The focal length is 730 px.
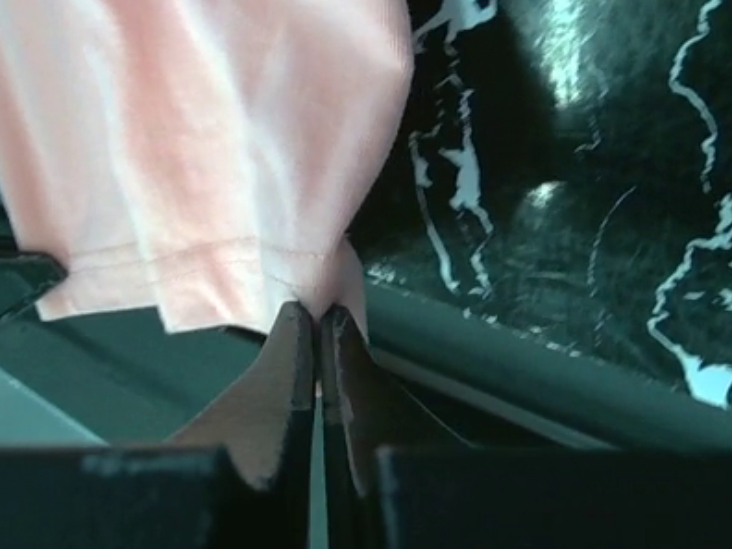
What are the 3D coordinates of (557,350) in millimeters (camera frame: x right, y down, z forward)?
(48, 19, 188)

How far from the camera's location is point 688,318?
0.156 metres

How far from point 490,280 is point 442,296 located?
0.055 ft

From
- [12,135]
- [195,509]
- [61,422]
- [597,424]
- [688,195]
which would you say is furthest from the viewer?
[61,422]

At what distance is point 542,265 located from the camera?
0.171m

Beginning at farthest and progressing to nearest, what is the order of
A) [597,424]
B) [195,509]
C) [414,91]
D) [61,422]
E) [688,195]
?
1. [61,422]
2. [597,424]
3. [414,91]
4. [688,195]
5. [195,509]

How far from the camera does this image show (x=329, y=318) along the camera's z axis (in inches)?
5.19

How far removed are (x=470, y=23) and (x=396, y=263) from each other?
7.0 cm

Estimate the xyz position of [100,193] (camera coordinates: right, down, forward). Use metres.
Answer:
(-0.092, -0.028, 0.245)

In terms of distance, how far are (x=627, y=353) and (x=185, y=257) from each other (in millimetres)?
129

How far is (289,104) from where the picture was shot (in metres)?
0.169

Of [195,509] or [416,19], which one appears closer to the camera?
[195,509]

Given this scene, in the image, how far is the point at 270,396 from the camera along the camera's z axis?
0.095m

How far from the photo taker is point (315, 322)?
135 millimetres

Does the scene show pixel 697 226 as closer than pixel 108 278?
Yes

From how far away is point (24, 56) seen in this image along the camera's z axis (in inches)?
9.35

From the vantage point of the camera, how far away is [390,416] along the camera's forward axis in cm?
8.8

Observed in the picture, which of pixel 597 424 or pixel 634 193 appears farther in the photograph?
pixel 597 424

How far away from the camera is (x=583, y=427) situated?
0.197 m

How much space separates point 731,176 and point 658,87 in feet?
0.069

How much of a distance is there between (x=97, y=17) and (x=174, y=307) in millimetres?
90

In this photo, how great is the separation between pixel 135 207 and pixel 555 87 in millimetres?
136

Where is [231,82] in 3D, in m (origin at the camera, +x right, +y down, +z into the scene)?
(-0.034, -0.049, 0.182)
